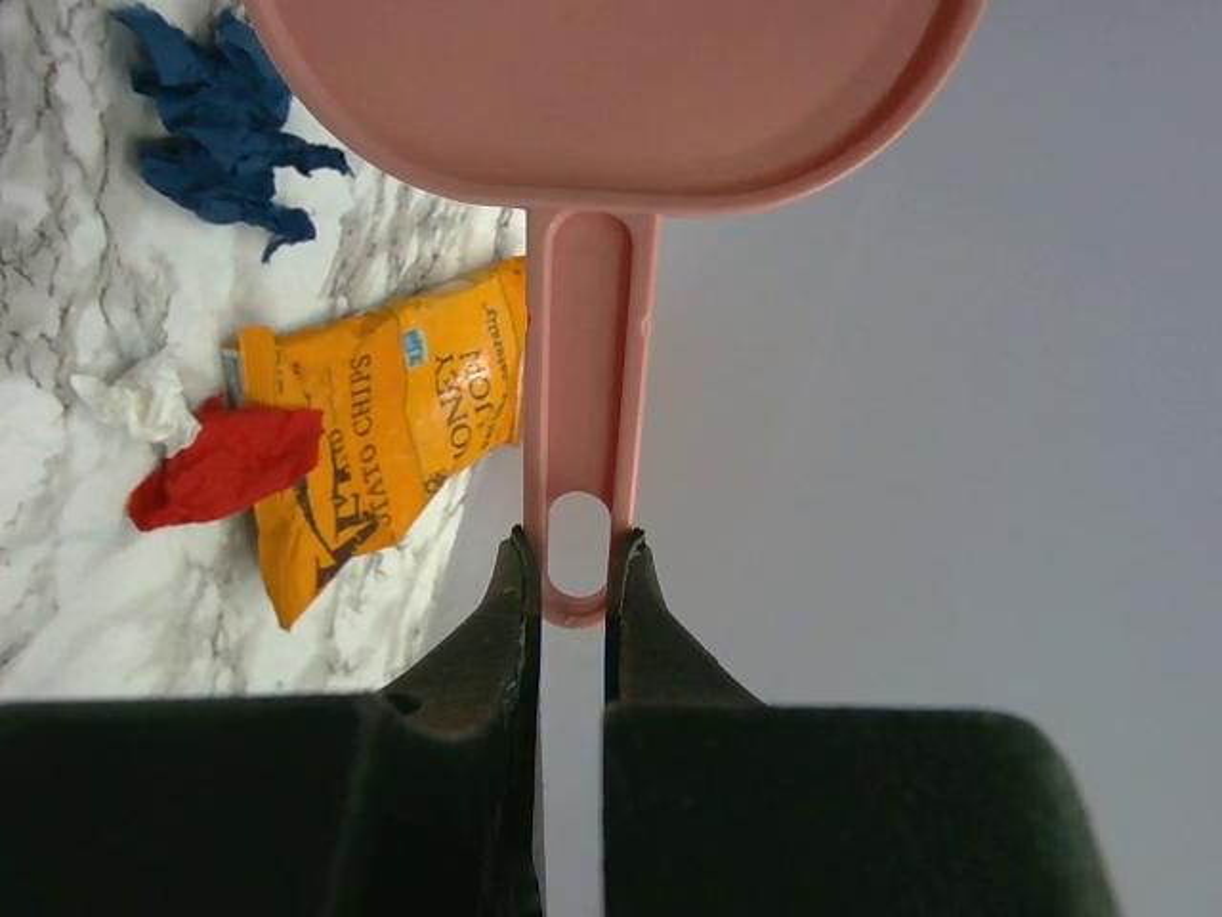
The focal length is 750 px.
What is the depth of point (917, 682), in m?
0.514
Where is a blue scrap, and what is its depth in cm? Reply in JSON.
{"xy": [222, 100], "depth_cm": 30.9}
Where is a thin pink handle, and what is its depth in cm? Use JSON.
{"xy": [592, 262], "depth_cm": 12.7}
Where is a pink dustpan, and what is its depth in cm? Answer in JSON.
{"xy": [604, 115], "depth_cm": 11.9}
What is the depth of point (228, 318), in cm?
37.0
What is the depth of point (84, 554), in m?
0.345
